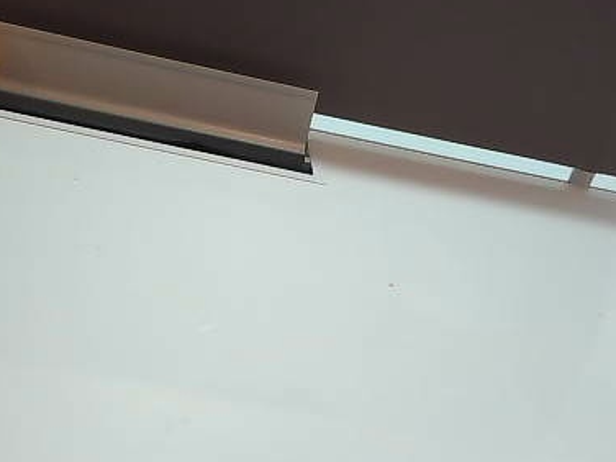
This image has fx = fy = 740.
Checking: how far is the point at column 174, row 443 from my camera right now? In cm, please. 33.9
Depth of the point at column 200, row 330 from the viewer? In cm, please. 42.5
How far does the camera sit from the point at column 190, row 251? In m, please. 0.505
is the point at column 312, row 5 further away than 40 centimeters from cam Yep.
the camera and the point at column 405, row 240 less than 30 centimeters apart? Nope.
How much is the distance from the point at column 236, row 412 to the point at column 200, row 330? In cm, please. 7.0
